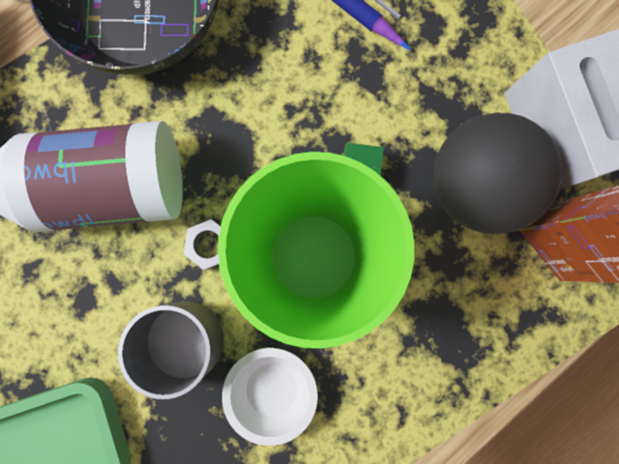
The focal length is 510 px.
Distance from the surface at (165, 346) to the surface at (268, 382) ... 0.065 m
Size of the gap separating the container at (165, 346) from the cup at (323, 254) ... 0.036 m
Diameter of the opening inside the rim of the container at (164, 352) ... 0.043 m
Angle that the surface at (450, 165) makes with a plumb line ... 27°
